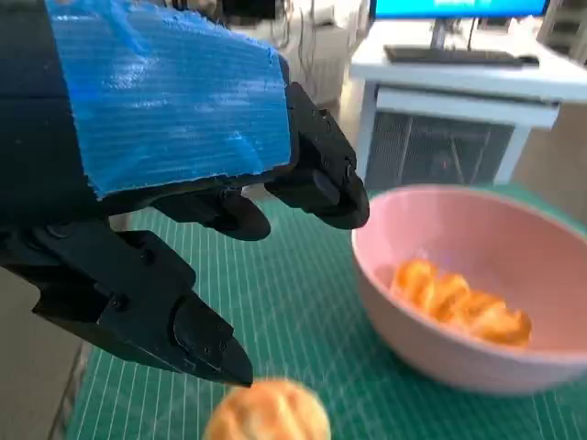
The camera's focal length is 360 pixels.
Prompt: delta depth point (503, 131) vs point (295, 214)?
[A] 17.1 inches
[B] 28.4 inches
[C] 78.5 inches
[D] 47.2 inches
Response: [B] 28.4 inches

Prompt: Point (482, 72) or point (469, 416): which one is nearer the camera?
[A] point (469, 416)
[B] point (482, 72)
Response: [A] point (469, 416)

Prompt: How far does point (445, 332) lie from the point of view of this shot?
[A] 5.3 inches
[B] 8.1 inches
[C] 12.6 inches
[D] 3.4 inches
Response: [B] 8.1 inches

